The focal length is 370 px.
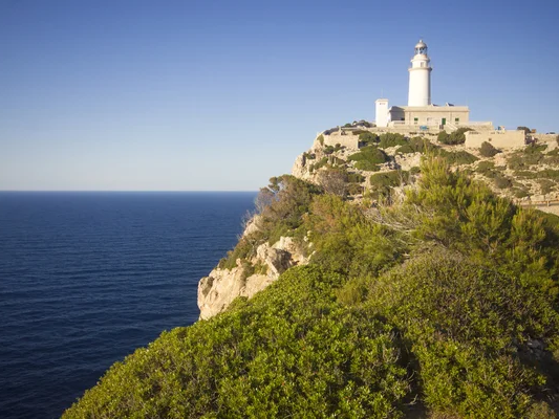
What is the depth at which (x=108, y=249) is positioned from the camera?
56.9 m

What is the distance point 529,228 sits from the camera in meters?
13.1

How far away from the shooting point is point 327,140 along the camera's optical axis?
4534cm

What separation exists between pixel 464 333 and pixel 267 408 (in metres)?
4.94

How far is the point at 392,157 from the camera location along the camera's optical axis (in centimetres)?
4010

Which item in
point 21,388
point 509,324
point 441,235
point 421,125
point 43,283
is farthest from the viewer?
point 421,125

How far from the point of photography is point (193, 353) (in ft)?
25.7

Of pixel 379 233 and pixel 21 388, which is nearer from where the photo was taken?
pixel 379 233

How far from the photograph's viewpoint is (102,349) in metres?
27.2

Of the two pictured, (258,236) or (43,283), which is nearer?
(258,236)

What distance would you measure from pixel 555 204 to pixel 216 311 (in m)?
24.4

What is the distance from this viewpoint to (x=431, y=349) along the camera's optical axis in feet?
25.5

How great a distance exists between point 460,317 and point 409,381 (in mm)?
2465

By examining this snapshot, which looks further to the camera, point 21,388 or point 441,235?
point 21,388

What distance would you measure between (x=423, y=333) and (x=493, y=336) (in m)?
1.89

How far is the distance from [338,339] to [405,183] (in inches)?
1030

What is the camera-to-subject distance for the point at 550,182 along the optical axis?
30630mm

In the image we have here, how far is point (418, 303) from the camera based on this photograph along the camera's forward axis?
9.38 meters

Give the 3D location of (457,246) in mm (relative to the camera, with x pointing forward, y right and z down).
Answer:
(13757, 6434, 1348)

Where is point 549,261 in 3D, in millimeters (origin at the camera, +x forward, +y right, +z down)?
(12705, 8917, 1722)

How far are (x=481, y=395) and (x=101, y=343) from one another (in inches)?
1118

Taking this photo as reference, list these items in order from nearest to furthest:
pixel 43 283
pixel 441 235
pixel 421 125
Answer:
pixel 441 235, pixel 43 283, pixel 421 125

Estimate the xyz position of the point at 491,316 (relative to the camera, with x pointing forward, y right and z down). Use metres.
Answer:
(9.17, 5.08, 2.58)
